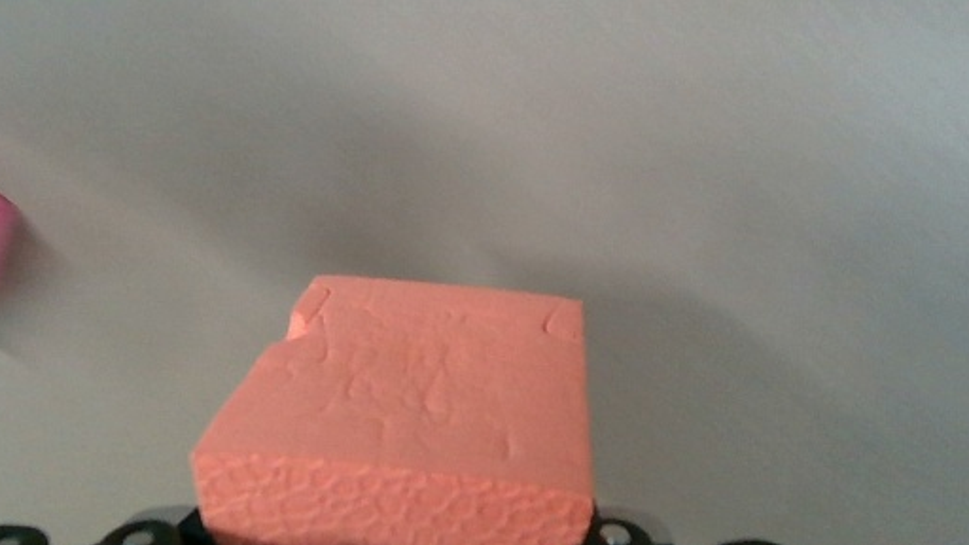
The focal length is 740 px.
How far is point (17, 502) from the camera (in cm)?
34.0
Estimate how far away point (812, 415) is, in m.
0.244
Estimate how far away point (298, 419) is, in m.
0.117
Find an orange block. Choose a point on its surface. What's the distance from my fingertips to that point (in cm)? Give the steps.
Where the fingertips would meet: pixel (419, 495), depth ≈ 16.4 cm
Orange block: pixel (394, 485), depth ≈ 10.8 cm
Forward = object depth − fingertip depth = 10.8 − 16.4 = -5.6 cm
Right of the fingertips ≈ 0.0 cm
Down from the fingertips ≈ -2.3 cm
Total distance = √(forward² + right² + down²) = √((-5.6)² + 0.0² + (-2.3)²) = 6.1 cm
